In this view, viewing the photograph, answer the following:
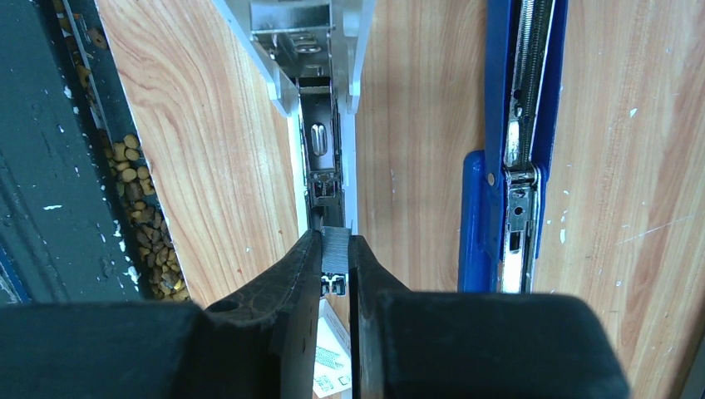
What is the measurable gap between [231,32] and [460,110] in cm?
10.7

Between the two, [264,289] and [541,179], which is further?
[541,179]

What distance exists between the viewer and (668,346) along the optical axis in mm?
231

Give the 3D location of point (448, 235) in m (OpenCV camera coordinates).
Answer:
(0.054, 0.021, 0.192)

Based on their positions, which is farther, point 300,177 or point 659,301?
point 659,301

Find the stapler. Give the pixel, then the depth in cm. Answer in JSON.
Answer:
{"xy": [499, 191], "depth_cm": 15.5}

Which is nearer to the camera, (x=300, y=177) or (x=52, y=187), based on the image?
(x=300, y=177)

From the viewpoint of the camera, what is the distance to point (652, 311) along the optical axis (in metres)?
0.219

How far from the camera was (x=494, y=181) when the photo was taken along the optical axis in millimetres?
154

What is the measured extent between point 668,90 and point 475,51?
0.096 m

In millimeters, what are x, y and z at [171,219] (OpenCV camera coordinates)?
(-90, 11, 181)

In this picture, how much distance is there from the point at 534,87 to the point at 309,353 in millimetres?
130

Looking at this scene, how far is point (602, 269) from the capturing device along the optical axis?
0.205 metres

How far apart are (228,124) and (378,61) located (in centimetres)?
7.4

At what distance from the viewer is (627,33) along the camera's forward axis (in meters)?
0.156

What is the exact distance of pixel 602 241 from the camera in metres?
0.198

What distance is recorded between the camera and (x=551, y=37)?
135 millimetres

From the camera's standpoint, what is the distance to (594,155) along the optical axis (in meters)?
0.178
